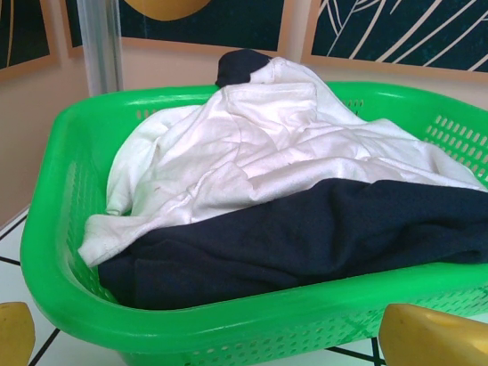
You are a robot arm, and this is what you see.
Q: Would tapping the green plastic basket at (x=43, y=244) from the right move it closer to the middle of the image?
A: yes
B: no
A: B
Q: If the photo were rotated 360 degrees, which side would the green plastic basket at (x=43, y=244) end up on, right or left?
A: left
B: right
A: A
